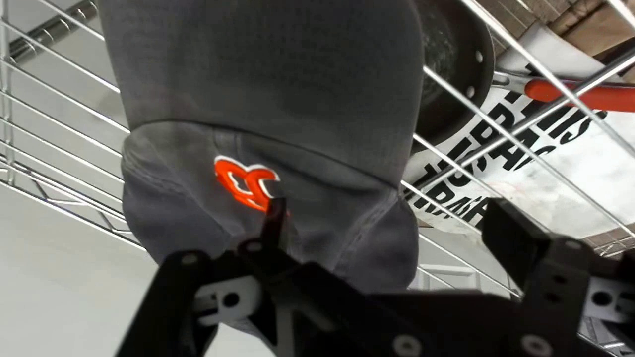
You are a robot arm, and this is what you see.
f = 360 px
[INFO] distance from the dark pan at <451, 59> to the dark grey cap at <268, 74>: 390 mm
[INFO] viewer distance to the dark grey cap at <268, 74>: 142 mm
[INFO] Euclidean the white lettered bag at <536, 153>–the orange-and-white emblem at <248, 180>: 439 mm
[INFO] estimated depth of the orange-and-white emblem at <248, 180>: 168 mm
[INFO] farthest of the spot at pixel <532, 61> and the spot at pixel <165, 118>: The spot at pixel <532, 61>
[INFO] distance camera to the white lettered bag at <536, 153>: 473 mm
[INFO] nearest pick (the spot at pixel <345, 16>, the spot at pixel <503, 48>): The spot at pixel <345, 16>
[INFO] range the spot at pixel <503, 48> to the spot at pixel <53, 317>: 626 mm
